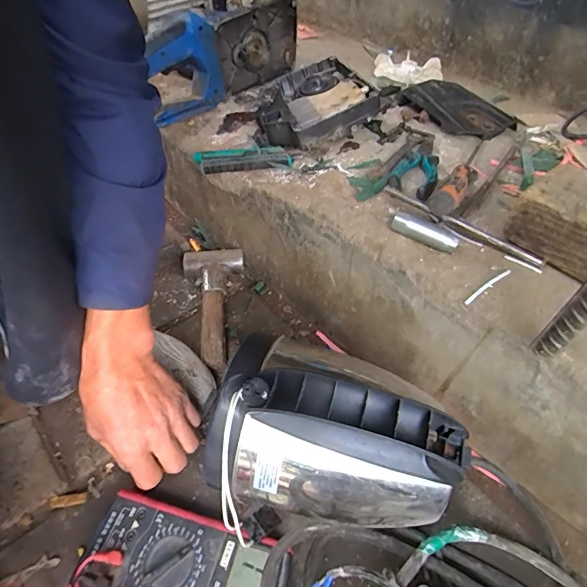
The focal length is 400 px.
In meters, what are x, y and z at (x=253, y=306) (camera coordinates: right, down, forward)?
(-0.060, 0.020, 0.597)

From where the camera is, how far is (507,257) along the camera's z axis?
0.415 m

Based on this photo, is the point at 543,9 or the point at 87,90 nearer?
the point at 87,90

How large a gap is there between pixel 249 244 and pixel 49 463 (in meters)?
0.377

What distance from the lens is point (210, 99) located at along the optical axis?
26.40 inches

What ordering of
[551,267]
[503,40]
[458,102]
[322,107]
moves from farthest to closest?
[503,40], [458,102], [322,107], [551,267]

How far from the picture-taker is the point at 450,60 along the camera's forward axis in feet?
2.663

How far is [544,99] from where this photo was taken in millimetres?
708

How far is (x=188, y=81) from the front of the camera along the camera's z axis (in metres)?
0.723

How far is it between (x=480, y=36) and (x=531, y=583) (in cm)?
84.9

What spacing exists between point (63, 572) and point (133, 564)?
82 millimetres

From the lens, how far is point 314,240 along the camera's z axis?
0.493 m

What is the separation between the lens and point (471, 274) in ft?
1.294

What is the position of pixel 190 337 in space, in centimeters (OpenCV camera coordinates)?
(-14.2, 6.1, 55.2)

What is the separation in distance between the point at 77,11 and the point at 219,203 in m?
0.382

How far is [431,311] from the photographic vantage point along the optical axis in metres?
0.408

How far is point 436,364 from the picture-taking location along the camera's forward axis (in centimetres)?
43.9

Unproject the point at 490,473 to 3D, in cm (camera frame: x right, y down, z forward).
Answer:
(22.1, 20.2, 44.9)

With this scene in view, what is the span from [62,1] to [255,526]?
41.7 cm

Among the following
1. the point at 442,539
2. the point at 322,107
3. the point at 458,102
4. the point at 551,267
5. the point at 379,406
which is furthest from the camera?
the point at 458,102

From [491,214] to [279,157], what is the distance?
0.285 m

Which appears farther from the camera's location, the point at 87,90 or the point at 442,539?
the point at 442,539

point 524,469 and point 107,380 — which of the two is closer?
point 107,380
